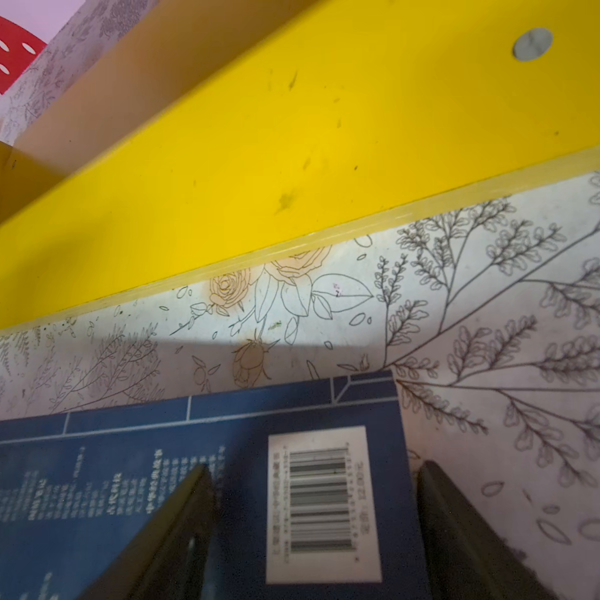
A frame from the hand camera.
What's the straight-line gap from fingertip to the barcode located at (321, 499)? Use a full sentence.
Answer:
From the fingertips, the distance to the barcode located at (321, 499) comes to 0.5 cm.
